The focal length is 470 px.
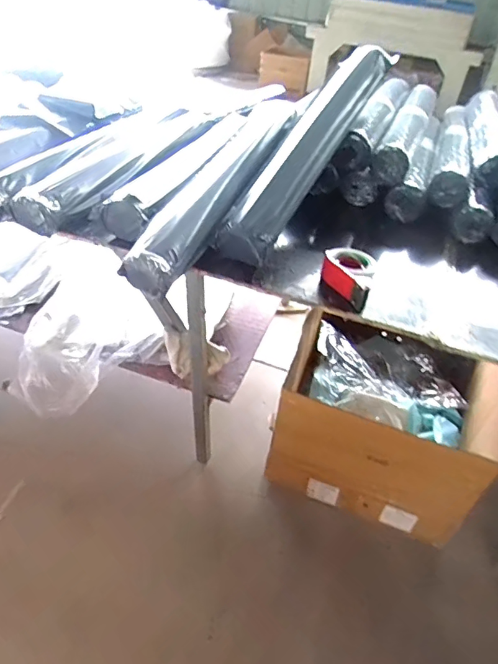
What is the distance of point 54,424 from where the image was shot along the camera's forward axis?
5.380 feet

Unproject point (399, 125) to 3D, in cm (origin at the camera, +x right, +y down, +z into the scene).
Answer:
(48.6, -66.9, 150.3)

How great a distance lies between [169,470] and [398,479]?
2.618ft

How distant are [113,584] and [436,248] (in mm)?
1520

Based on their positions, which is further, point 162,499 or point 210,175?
point 162,499

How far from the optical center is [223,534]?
166.1cm

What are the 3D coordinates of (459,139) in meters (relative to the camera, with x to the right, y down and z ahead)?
(0.754, -0.689, 1.664)

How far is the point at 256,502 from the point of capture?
1665mm

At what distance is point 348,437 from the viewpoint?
4.371 feet

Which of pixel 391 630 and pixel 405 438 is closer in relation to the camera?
pixel 405 438

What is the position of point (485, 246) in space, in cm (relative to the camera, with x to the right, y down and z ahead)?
(67.6, -24.4, 133.1)

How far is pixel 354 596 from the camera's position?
61.94 inches

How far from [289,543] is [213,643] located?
1.330 feet

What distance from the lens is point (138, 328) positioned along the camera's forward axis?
1695mm

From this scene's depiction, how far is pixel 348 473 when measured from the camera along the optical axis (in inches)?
56.77

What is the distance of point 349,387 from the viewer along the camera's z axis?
5.885 feet

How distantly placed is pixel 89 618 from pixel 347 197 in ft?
5.25

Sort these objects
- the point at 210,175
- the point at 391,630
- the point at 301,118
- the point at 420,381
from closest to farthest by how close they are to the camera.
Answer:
the point at 210,175, the point at 301,118, the point at 391,630, the point at 420,381

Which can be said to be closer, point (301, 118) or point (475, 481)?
point (475, 481)

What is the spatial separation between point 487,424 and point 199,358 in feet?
3.71

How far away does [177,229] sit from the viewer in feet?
3.19

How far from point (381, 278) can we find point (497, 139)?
2.118ft

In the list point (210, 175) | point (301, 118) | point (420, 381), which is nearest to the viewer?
point (210, 175)
